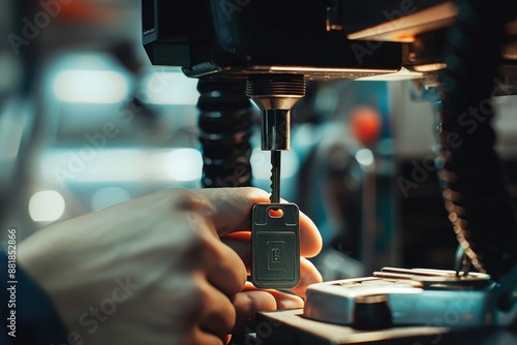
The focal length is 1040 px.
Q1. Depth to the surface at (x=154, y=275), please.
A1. 20.7 inches

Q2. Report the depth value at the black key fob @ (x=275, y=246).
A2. 21.5 inches

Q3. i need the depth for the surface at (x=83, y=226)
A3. 21.5 inches

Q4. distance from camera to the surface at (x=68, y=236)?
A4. 21.5 inches

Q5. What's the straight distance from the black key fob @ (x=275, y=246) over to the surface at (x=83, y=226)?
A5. 4.0 inches

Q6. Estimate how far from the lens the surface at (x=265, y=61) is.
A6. 19.8 inches

